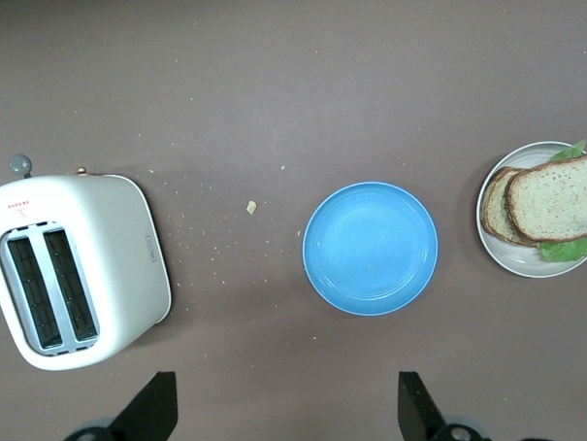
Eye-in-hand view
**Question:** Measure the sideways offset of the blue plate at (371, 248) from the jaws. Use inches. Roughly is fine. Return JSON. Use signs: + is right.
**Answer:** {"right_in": 4}

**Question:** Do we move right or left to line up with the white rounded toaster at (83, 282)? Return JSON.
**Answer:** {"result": "left"}

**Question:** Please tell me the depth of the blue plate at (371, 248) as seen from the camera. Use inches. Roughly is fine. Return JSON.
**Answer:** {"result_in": 22}

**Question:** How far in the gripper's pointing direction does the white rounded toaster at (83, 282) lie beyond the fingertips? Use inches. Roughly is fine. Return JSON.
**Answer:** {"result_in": 10}

